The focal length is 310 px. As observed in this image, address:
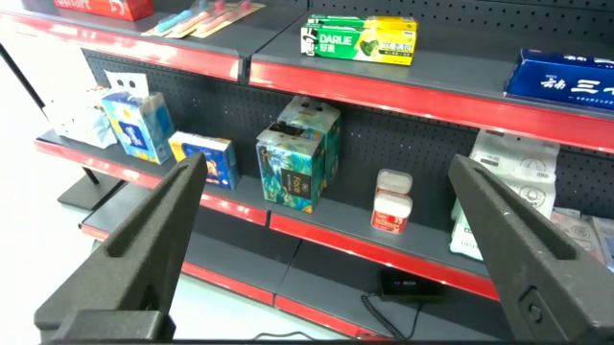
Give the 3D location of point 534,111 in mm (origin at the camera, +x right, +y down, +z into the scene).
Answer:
(303, -88, 417)

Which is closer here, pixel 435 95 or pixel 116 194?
pixel 435 95

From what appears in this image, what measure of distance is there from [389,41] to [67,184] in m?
1.49

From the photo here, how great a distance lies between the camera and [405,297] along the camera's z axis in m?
0.96

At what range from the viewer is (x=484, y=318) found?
946mm

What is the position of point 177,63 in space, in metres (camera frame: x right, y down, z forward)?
(-0.233, -0.204, 0.560)

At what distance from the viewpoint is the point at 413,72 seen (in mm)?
482

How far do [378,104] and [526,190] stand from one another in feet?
1.42

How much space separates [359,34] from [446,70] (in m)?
0.15

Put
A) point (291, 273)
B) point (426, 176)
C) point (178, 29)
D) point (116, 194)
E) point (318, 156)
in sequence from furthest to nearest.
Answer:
1. point (116, 194)
2. point (291, 273)
3. point (426, 176)
4. point (318, 156)
5. point (178, 29)

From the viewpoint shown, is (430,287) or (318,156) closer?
(318,156)

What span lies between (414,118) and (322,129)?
0.780ft

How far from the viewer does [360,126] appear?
831 mm

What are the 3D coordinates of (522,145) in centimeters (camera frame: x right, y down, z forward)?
(48.9, -7.4, 71.3)

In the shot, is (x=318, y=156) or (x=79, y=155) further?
(x=79, y=155)

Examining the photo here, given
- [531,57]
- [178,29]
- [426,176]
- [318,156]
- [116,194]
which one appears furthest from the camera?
[116,194]

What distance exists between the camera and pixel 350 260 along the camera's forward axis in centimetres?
106.2

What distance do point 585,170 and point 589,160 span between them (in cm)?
2.5

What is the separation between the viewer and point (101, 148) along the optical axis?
90.7 cm

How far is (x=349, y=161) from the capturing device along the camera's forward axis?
90.1cm

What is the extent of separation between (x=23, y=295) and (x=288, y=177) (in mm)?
1029

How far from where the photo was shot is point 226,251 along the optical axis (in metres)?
1.05

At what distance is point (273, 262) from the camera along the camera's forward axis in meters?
1.04
